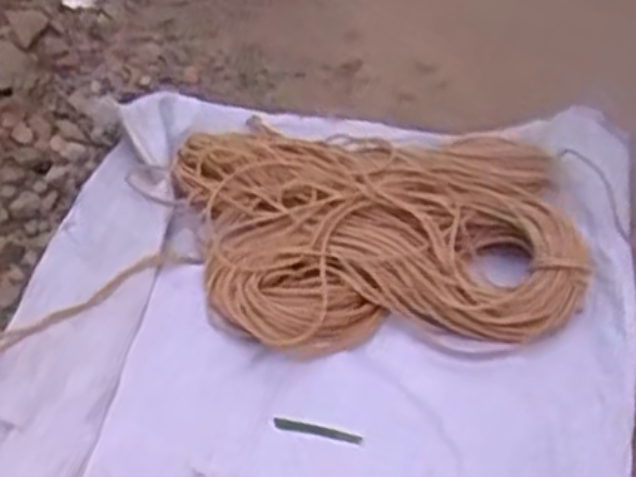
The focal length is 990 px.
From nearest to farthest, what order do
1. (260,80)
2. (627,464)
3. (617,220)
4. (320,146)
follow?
(627,464) < (617,220) < (320,146) < (260,80)

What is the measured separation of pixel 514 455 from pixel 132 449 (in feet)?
1.359

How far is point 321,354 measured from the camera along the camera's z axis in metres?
1.137

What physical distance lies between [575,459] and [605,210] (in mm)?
380

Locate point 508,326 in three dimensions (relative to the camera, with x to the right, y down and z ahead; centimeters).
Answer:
(22.4, 10.3, 115.9)

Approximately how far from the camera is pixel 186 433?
108.6 centimetres

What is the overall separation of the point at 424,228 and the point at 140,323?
36.7cm

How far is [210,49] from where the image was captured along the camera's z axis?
1683mm

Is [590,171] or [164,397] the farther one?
[590,171]

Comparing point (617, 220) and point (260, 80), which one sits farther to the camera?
point (260, 80)

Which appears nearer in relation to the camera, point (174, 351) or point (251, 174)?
point (174, 351)

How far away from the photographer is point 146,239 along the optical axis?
1286mm

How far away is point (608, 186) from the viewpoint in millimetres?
1303

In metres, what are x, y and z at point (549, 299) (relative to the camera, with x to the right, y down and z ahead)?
(0.269, 0.071, 1.152)

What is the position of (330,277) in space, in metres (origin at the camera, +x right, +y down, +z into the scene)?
(0.015, 0.047, 1.207)

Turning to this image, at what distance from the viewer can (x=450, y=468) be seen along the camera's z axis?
40.71 inches

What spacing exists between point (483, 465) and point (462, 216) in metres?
0.346

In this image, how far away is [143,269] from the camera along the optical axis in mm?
1219

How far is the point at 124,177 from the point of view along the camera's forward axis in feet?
4.278

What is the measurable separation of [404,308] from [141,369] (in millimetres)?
319

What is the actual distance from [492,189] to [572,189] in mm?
119

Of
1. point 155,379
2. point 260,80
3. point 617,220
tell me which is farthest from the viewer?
point 260,80

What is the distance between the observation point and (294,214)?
4.172 feet
